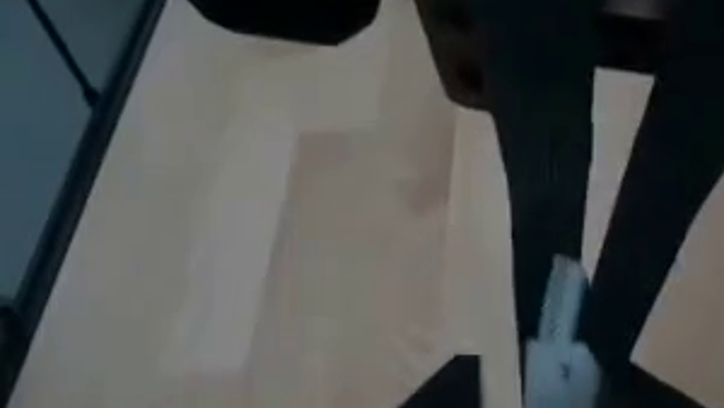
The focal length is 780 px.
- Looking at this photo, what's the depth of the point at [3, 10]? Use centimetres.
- Around 217.0cm.
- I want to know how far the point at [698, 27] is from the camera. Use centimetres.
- Around 10.8cm.
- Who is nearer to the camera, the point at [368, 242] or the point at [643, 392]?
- The point at [643, 392].
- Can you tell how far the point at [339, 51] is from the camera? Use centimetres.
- Around 45.3cm.
